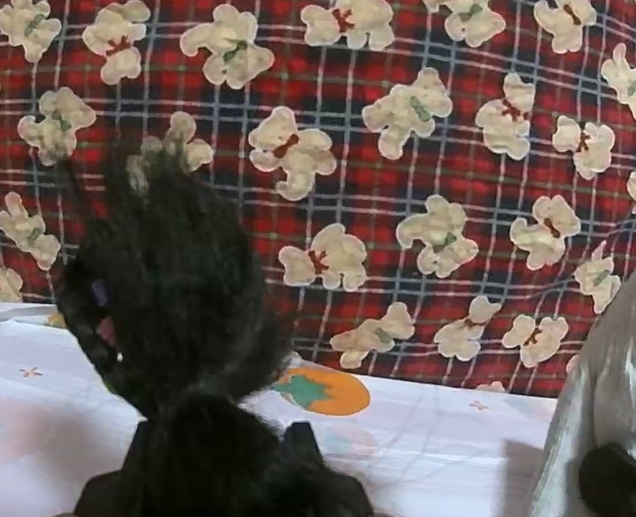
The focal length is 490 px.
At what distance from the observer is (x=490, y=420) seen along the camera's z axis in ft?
1.34

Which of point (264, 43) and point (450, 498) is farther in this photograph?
point (264, 43)

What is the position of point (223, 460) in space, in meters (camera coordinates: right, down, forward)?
(-0.016, 0.036, 0.079)

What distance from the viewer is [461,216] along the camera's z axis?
0.42 meters

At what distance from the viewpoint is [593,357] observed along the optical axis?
0.13 metres

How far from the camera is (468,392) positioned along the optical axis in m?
0.47

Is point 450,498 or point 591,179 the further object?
point 591,179

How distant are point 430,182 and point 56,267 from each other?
1.176 feet

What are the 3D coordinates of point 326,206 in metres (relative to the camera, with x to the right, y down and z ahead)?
(0.008, -0.044, 0.407)

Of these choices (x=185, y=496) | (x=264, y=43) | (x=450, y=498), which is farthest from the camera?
(x=264, y=43)

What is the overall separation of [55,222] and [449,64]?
381mm

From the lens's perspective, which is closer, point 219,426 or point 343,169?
point 219,426

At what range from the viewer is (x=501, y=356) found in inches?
18.62

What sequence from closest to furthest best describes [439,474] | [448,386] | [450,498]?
[450,498] < [439,474] < [448,386]

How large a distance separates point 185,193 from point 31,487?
8.41 inches

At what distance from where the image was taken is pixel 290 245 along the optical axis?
1.360ft

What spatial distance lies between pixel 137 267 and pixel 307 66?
32.0 centimetres

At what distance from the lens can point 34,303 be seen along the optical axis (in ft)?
1.44

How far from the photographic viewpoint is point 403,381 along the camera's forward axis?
1.521 ft

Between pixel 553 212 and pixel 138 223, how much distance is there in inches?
16.35

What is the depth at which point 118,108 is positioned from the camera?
0.37m

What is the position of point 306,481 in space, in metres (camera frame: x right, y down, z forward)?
(-0.001, 0.045, 0.091)

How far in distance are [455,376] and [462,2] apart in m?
0.36
